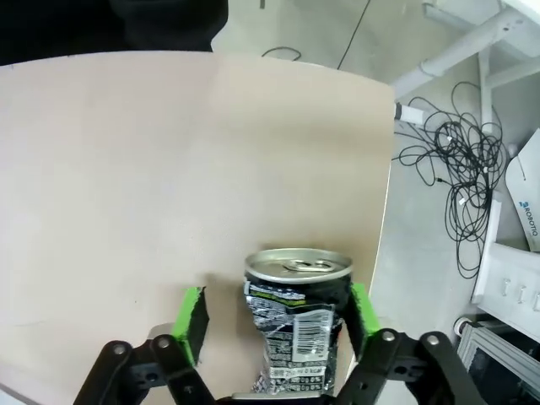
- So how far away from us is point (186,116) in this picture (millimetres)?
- I'd estimate 160 mm.
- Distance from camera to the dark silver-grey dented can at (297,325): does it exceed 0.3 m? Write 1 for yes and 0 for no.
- 0
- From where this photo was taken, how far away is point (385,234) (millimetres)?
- I'd estimate 1033 mm.
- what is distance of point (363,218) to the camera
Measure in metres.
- Maybe 0.168 m.
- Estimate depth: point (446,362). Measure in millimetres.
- Maybe 77 mm.
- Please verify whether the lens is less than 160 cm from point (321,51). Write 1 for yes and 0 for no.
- 1
